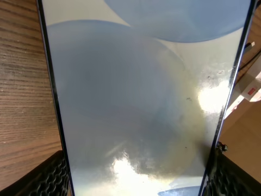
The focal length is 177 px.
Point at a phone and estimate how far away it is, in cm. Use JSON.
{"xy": [141, 93], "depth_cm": 7.5}
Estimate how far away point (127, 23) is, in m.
0.07
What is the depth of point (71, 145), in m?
0.09
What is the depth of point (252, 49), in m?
0.34
